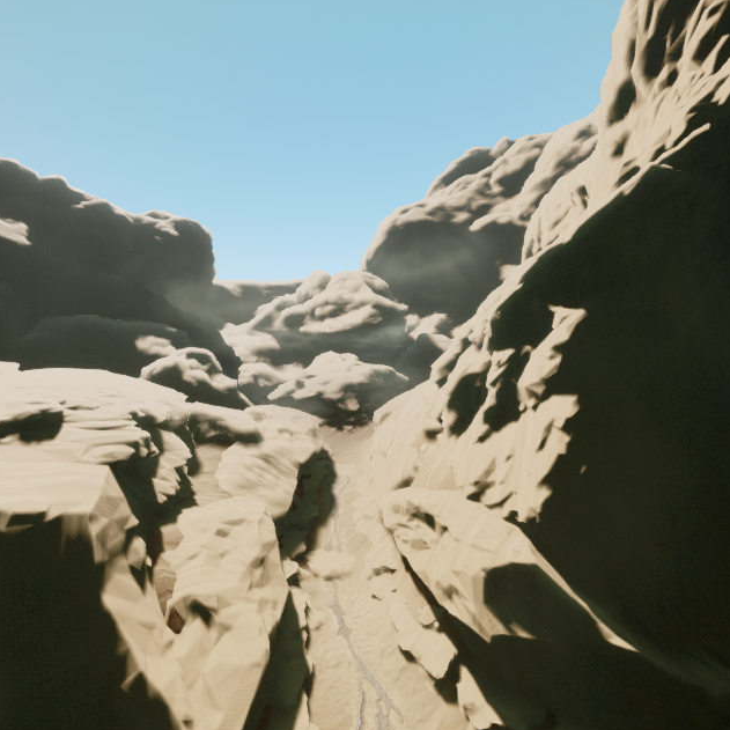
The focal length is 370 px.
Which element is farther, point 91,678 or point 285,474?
point 285,474

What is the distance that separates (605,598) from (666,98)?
24.8 metres

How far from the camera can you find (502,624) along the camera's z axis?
13.2 metres

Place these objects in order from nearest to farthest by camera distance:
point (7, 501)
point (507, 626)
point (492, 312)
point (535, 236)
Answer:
point (7, 501)
point (507, 626)
point (492, 312)
point (535, 236)

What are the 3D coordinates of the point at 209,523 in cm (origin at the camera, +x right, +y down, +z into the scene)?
(-741, 759, 1772)

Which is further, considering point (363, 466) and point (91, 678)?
point (363, 466)

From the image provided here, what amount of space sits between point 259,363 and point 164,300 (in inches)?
839

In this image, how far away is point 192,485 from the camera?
2091 cm

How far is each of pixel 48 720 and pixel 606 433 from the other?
59.3 feet

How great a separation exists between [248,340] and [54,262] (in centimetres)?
3649

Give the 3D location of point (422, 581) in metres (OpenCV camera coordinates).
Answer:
(2.65, 9.89, 16.87)

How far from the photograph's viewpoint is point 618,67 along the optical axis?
22.6 metres

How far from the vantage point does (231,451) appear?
86.1ft

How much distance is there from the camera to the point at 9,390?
1810 centimetres

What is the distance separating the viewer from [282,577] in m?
16.7

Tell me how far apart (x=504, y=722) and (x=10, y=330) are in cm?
4895

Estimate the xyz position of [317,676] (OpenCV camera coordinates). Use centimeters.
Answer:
(-187, 1230, 1461)

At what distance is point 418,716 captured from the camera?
1341cm

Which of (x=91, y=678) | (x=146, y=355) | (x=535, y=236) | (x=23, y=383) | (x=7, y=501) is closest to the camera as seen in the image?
(x=91, y=678)

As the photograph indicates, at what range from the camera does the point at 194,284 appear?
200ft

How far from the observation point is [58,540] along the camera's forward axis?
452 inches

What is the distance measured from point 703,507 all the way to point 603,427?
339 cm
